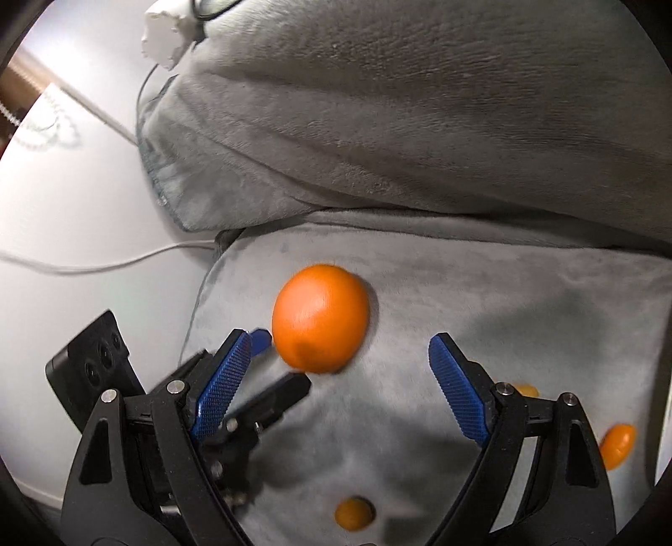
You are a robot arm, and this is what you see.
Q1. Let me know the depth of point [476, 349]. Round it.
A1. 13cm

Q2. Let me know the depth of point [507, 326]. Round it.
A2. 13cm

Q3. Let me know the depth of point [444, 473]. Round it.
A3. 11cm

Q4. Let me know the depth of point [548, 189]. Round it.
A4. 9cm

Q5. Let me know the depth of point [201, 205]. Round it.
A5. 25cm

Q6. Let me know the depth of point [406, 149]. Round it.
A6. 11cm

